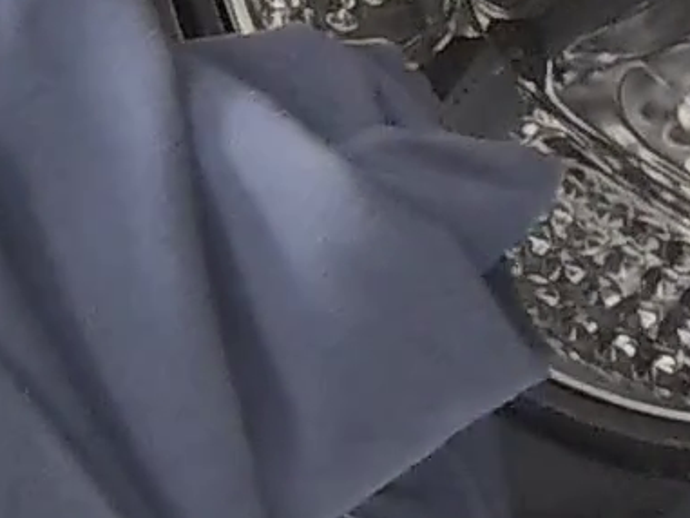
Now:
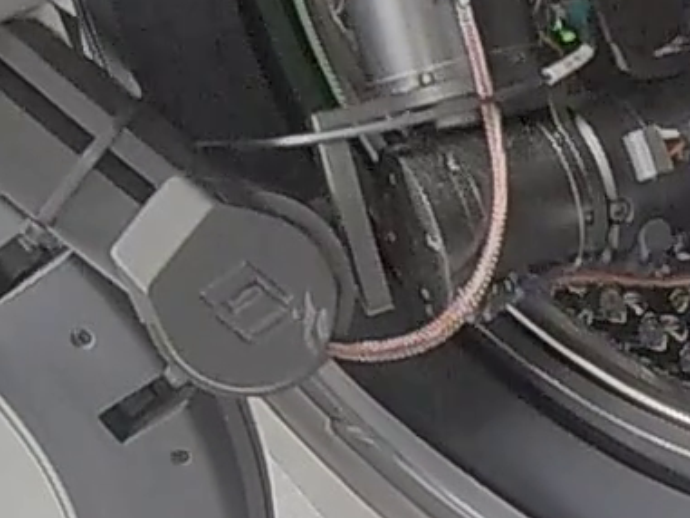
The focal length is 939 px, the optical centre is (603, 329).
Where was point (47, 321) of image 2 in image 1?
out of view
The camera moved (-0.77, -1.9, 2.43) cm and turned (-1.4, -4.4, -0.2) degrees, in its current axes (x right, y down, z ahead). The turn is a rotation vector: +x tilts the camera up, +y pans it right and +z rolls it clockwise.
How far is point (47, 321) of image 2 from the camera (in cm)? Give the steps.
Same point in image 1: out of view, so can't triangulate
Depth by eye ≈ 33.2 cm
